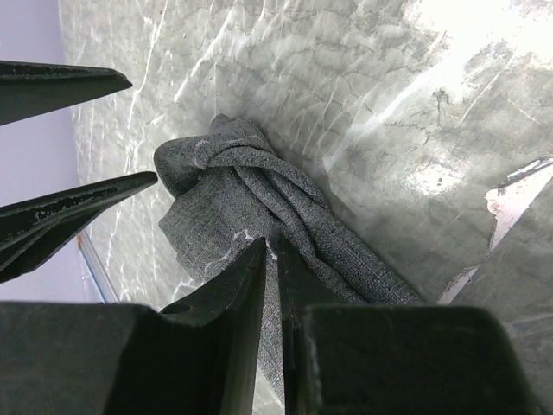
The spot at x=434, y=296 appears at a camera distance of 4.4 inches.
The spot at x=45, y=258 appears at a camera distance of 6.1 inches.
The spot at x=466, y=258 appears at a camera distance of 4.0 inches.
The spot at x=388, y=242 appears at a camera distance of 4.7 inches.
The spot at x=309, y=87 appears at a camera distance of 5.2 inches.
